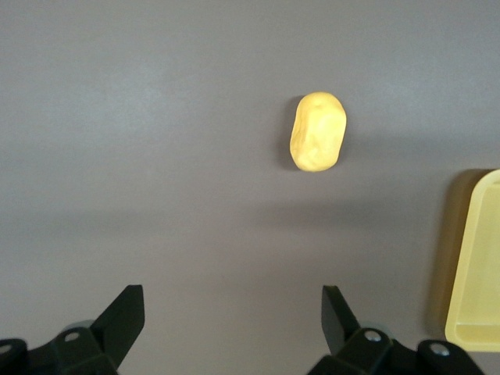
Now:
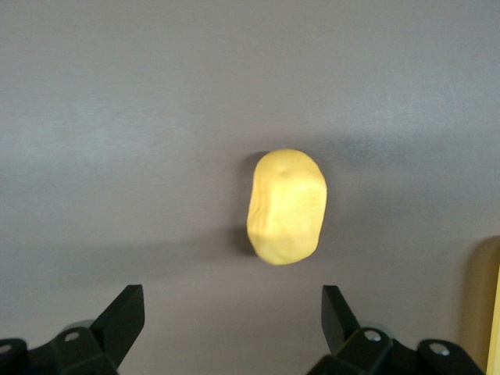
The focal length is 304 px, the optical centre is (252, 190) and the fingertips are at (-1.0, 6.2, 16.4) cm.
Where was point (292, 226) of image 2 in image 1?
[321, 142]
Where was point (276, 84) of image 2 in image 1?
[315, 47]
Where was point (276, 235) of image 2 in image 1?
[310, 148]
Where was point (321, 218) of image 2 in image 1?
[341, 139]
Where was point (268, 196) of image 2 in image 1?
[306, 121]
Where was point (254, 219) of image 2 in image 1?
[295, 138]
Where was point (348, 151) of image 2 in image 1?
[363, 98]
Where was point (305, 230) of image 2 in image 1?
[330, 146]
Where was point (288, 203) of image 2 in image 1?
[320, 126]
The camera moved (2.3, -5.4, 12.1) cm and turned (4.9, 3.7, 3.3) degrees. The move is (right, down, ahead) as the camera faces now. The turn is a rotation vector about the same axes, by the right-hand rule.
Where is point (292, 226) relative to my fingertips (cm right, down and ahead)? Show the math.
In image 1: (321, 142)
Lens distortion: small
Without the rotation = (321, 142) rotated by (-4.9, -3.7, -3.3) degrees = (298, 166)
Disparity in y = 166 - 226 = -60 px
Pixels from centre = 166 - 190 = -24 px
Depth = (focal length × move down - pixels from centre × move ahead) / disparity = (304 × (-5.4) - (-24) × 12.1) / (-60) = (-1641.6 - (-290.4)) / (-60) = -1351.2 / (-60) = 22.5 cm
Right of the camera = (x - centre x) × depth / focal length = (292 - 252) × 22.5 / 304 = 3.0 cm
Down from the camera = (y - centre y) × depth / focal length = (226 - 190) × 22.5 / 304 = 2.7 cm
Offset = (right, down, depth) - fingertips = (3.0, 2.7, 22.5) - (-1.0, 6.2, 16.4) = (4.0, -3.5, 6.1) cm
Is that point where the fingertips would close? no
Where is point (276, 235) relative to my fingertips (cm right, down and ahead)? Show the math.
In image 1: (310, 148)
Lens distortion: small
Without the rotation = (310, 148) rotated by (-4.9, -3.7, -3.3) degrees = (288, 172)
Disparity in y = 172 - 235 = -63 px
Pixels from centre = 172 - 190 = -18 px
Depth = (focal length × move down - pixels from centre × move ahead) / disparity = (304 × (-5.4) - (-18) × 12.1) / (-63) = (-1641.6 - (-217.8)) / (-63) = -1423.8 / (-63) = 22.6 cm
Right of the camera = (x - centre x) × depth / focal length = (276 - 252) × 22.6 / 304 = 1.8 cm
Down from the camera = (y - centre y) × depth / focal length = (235 - 190) × 22.6 / 304 = 3.3 cm
Offset = (right, down, depth) - fingertips = (1.8, 3.3, 22.6) - (-1.0, 6.2, 16.4) = (2.8, -2.9, 6.2) cm
Is that point where the fingertips would close? no
